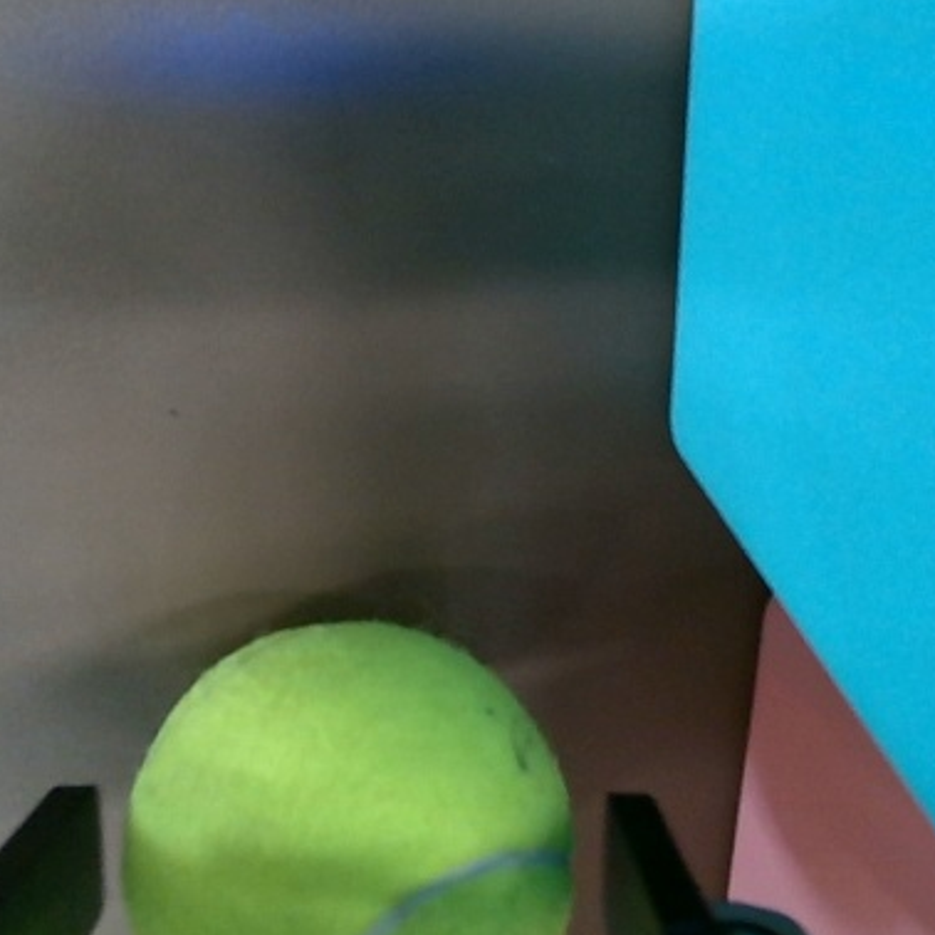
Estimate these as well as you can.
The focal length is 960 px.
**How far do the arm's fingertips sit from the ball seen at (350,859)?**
1.8 inches

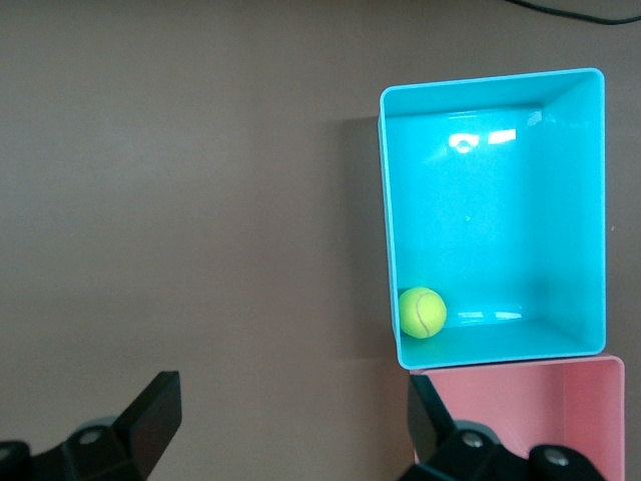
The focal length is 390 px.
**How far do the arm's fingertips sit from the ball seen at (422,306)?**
13.8 inches

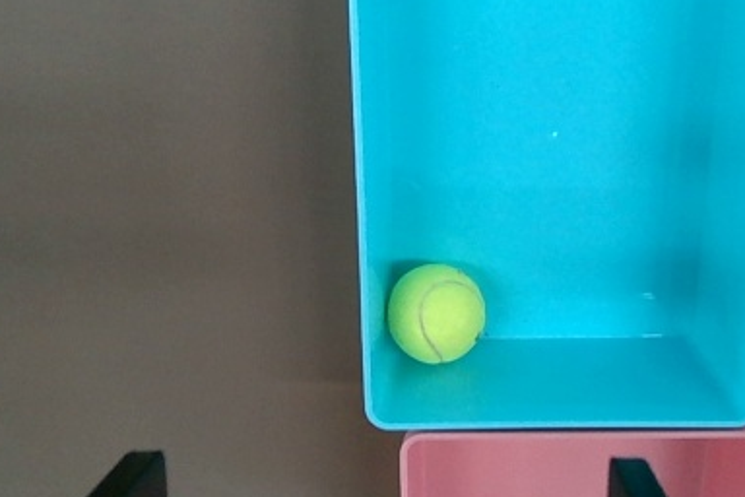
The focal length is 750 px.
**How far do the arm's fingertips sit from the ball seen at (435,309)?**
12.4 inches

